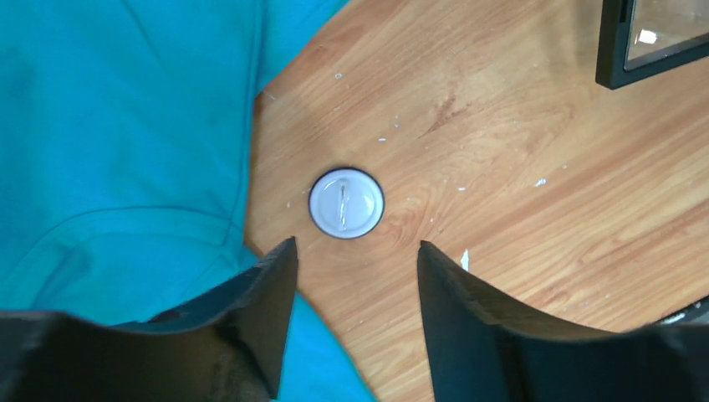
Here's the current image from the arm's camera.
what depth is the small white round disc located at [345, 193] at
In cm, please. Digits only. 20.5
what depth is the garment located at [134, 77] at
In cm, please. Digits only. 16.2
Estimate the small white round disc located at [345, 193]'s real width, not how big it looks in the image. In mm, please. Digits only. 42
